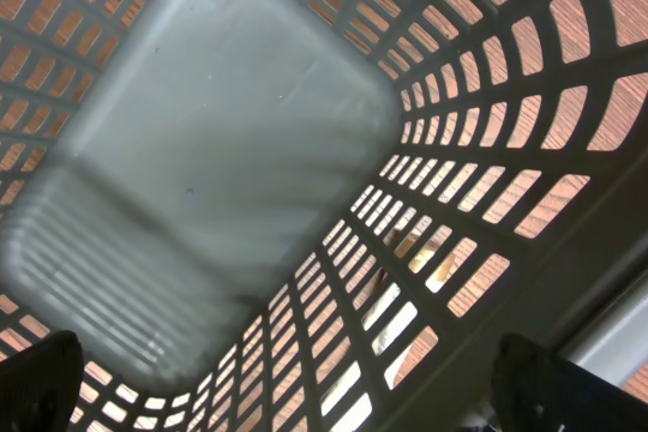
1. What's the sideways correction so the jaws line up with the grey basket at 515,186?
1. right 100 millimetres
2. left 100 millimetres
1.
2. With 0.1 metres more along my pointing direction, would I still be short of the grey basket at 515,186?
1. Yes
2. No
2.
